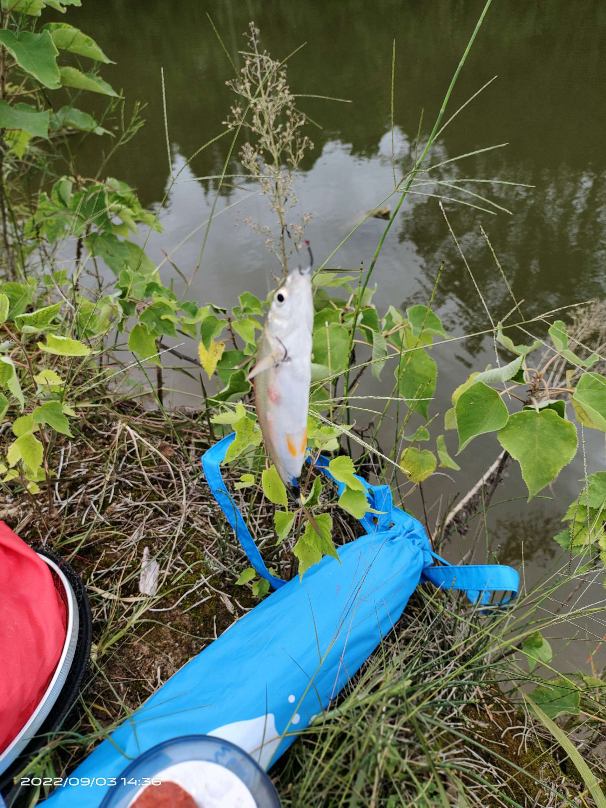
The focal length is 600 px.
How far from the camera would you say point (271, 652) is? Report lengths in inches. 22.4 inches, roughly.
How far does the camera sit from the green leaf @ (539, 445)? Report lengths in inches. I'd estimate 22.5 inches.
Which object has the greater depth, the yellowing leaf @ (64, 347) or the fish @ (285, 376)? The yellowing leaf is farther.
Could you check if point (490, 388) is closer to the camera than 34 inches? Yes
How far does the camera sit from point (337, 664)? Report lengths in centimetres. 57.3 centimetres, roughly.
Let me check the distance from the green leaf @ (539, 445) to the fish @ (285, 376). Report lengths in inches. Just about 12.8 inches.
